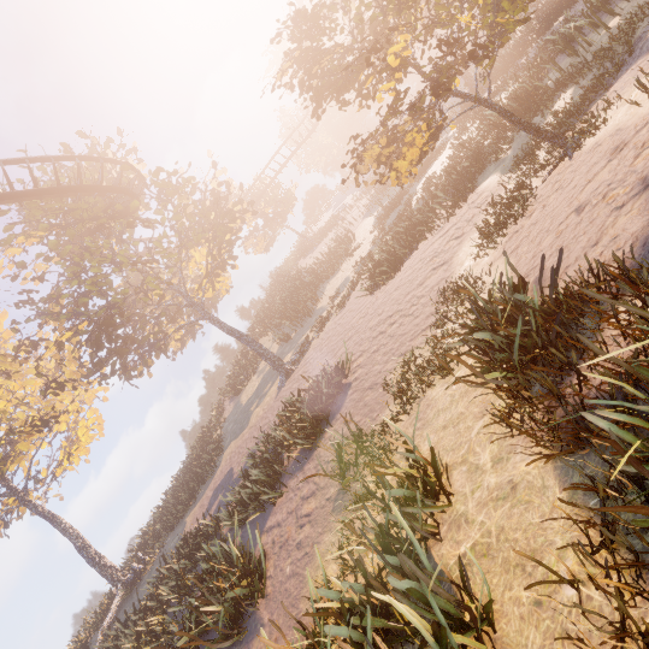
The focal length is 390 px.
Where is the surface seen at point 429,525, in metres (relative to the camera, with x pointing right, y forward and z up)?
(1.38, 5.39, -2.66)

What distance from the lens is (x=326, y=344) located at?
1948 cm

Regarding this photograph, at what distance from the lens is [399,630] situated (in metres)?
4.94

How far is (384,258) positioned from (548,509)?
1651 cm

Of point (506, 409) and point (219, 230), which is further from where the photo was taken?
point (219, 230)

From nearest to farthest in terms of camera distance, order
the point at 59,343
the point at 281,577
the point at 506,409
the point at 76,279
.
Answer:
the point at 506,409
the point at 281,577
the point at 76,279
the point at 59,343

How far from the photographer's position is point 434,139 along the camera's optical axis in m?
10.2

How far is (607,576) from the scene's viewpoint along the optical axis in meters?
2.98

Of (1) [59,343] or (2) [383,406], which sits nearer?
(2) [383,406]

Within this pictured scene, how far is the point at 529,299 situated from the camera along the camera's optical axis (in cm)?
534

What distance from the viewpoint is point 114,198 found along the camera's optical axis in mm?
19495

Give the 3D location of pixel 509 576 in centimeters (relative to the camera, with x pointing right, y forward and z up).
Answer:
(176, 395, -240)

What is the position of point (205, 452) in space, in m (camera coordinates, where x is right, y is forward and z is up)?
(-8.68, 27.87, -9.14)

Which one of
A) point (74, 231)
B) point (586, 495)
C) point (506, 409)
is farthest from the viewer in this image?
point (74, 231)

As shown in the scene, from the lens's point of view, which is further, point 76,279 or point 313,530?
point 76,279

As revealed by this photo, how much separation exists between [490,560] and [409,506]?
5.66 feet

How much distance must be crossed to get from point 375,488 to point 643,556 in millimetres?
5252

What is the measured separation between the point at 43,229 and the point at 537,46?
89.6 feet

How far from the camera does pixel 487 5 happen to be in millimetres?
8264

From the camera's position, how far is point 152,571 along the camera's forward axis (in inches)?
815

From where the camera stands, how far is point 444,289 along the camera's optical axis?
36.2ft

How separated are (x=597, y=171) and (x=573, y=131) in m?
3.54

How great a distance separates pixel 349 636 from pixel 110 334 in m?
19.7
